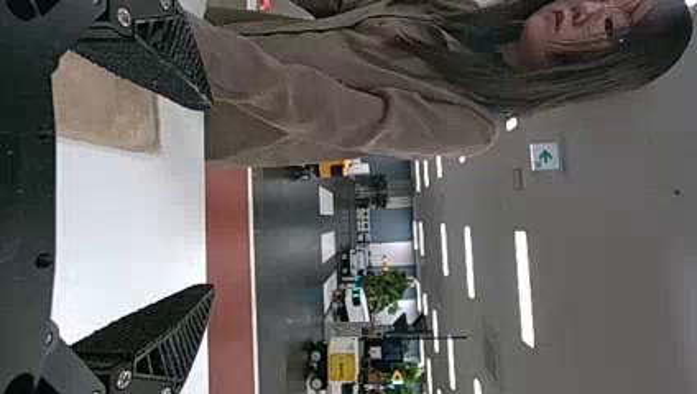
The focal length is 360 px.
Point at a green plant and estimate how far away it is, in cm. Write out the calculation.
Position in the image: (385, 286)
Opposite edges: (386, 273), (386, 307)
Apparent size = 307 - 273 = 34 px
True size ≈ 89.6 cm
Depth = focal length * true size / apparent size = 360 * 89.6 / 34 = 948.7 cm
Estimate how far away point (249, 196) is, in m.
3.178
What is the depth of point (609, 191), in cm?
244.9
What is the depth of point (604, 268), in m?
2.534
